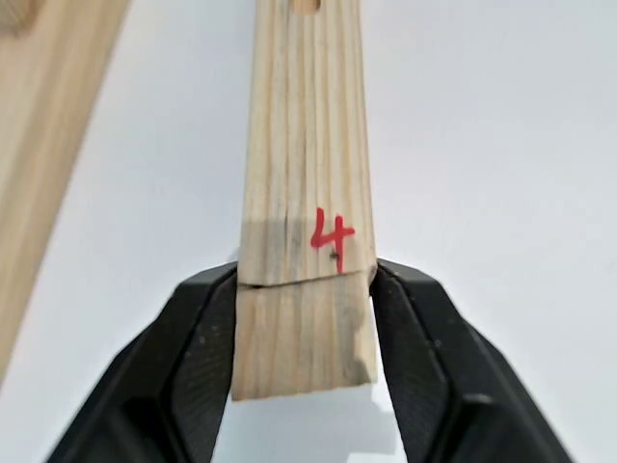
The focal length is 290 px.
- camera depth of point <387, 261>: 9.6 cm.
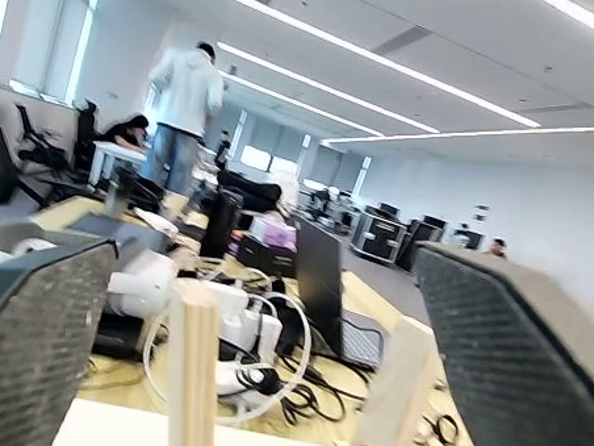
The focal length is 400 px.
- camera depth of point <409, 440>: 26.5 cm.
